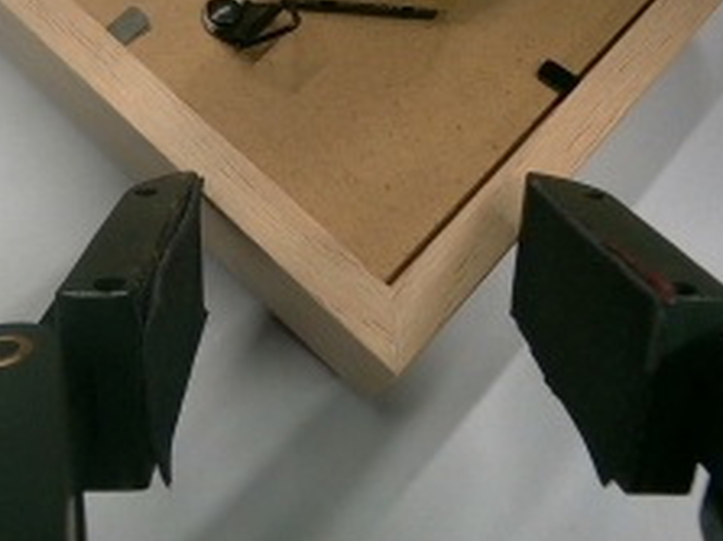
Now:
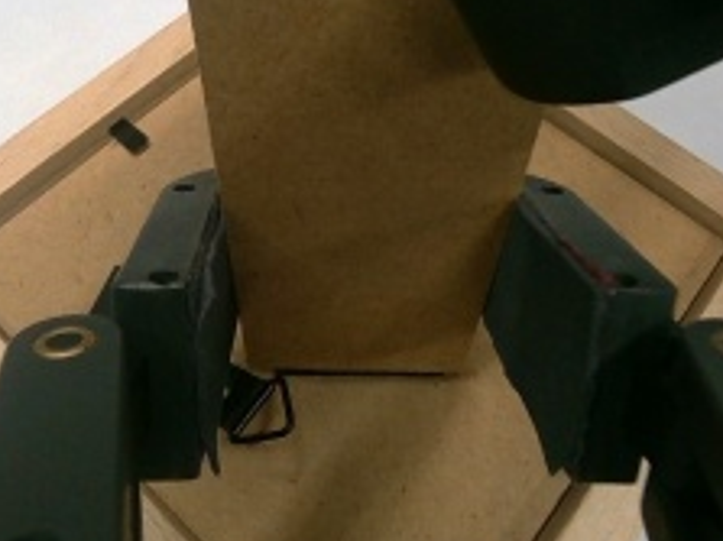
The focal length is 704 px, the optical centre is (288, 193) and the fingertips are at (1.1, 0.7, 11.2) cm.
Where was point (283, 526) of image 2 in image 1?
[286, 123]
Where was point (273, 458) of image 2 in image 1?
[277, 71]
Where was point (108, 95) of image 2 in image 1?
out of view
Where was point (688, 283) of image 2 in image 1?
out of view
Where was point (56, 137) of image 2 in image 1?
out of view
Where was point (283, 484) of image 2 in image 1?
[285, 93]
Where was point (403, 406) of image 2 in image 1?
[398, 41]
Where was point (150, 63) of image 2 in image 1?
out of view
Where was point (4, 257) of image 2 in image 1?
out of view
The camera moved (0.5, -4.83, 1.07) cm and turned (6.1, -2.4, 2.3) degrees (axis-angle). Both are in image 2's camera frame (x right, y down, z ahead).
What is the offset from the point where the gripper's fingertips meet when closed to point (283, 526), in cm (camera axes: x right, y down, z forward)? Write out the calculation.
In image 1: (286, 123)
Lens distortion: small
Without the rotation = (286, 123) rotated by (-6.1, 2.4, -2.3) degrees = (314, 198)
Shift in y = 198 - 526 = -328 px
Pixels from centre = 198 - 193 = 5 px
Depth = (focal length · move down - pixels from centre · move ahead) / shift = (704 · (-4.83) - 5 · 1.07) / (-328) = (-3400.32 - 5.35) / (-328) = -3405.67 / (-328) = 10.4 cm
Right of the camera = (x - centre x) · depth / focal length = (283 - 288) · 10.4 / 704 = -0.1 cm
Down from the camera = (y - centre y) · depth / focal length = (526 - 193) · 10.4 / 704 = 4.9 cm
Offset = (right, down, depth) - fingertips = (-0.1, 4.9, 10.4) - (1.1, 0.7, 11.2) = (-1.2, 4.2, -0.8) cm
Between the fingers? no
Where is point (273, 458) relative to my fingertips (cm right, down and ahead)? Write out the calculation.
In image 1: (277, 71)
Lens distortion: small
Without the rotation = (277, 71) rotated by (-6.1, 2.4, -2.3) degrees = (303, 147)
Shift in y = 147 - 458 = -311 px
Pixels from centre = 147 - 193 = -46 px
Depth = (focal length · move down - pixels from centre · move ahead) / shift = (704 · (-4.83) - (-46) · 1.07) / (-311) = (-3400.32 - (-49.22)) / (-311) = -3351.1 / (-311) = 10.8 cm
Right of the camera = (x - centre x) · depth / focal length = (273 - 288) · 10.8 / 704 = -0.2 cm
Down from the camera = (y - centre y) · depth / focal length = (458 - 193) · 10.8 / 704 = 4.1 cm
Offset = (right, down, depth) - fingertips = (-0.2, 4.1, 10.8) - (1.1, 0.7, 11.2) = (-1.3, 3.4, -0.4) cm
Between the fingers? no
